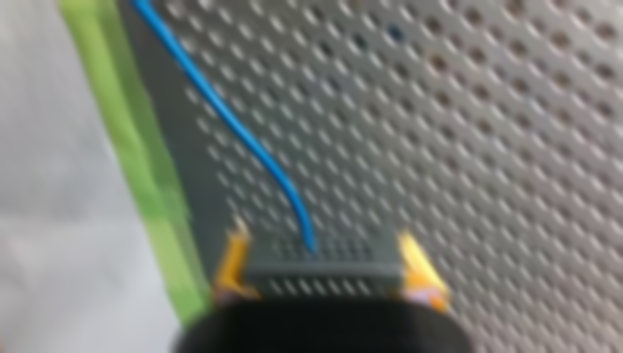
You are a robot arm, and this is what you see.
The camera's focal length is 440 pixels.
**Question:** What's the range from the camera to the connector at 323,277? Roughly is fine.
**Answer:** 11 centimeters.

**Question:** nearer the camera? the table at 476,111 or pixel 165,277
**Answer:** The table at 476,111.

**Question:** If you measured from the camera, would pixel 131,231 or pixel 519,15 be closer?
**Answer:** Pixel 519,15.

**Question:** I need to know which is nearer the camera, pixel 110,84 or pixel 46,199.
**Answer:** Pixel 110,84.

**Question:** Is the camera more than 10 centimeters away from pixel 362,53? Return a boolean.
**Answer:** True

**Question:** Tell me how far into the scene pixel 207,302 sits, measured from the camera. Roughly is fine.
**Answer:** 37 centimeters.

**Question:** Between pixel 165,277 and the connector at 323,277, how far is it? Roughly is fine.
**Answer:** 30 centimeters.

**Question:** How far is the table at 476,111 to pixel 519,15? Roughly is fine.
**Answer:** 5 centimeters.

